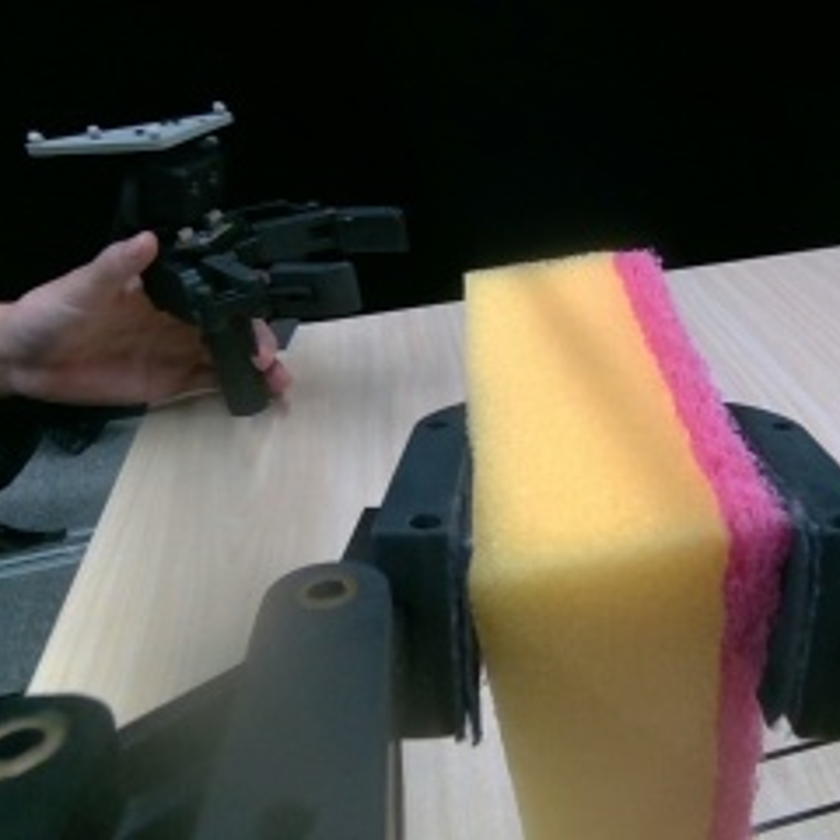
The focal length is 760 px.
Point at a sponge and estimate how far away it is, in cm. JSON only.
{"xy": [628, 512], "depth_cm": 6.9}
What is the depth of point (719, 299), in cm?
52.9
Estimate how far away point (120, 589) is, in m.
0.33
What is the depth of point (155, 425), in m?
0.44
